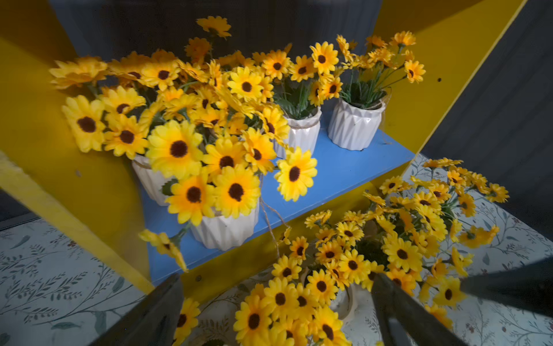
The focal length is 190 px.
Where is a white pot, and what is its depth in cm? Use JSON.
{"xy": [354, 123], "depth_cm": 35.2}
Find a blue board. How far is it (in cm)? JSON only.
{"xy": [346, 168], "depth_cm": 34.9}
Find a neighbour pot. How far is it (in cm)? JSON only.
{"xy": [221, 232], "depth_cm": 21.0}
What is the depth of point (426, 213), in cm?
27.7
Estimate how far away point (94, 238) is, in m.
0.140
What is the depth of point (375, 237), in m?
0.308
